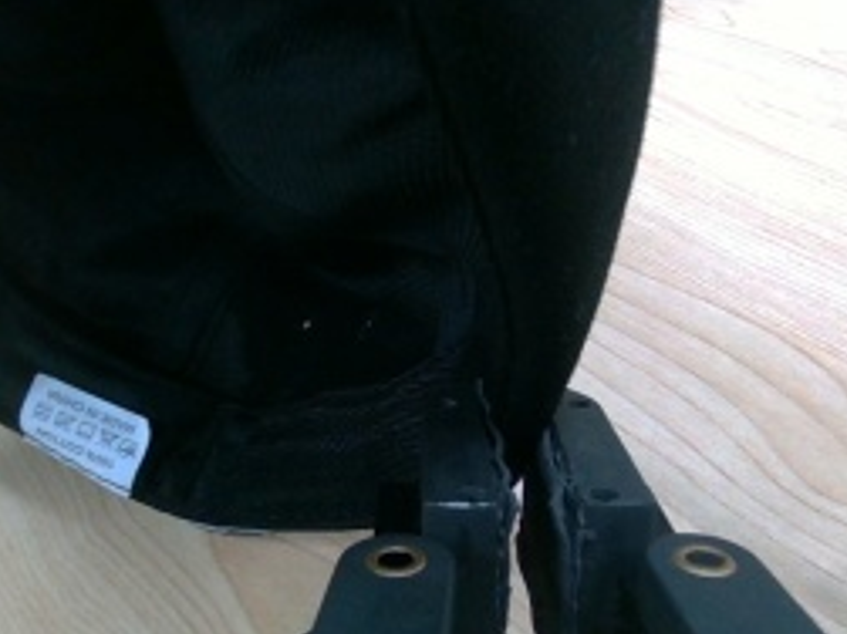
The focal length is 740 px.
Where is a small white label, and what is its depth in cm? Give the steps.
Location: (82, 433)
Edge pixels: (68, 464), (97, 399)
Size in the image = sqrt((97 - 68)^2 + (464 - 399)^2) = 71 px
True size ≈ 1.6 cm
Depth = focal length * true size / size in the image = 740 * 1.6 / 71 = 16.7 cm
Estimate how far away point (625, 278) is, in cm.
20.9
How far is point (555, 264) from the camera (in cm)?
7.9
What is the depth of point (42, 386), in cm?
16.8
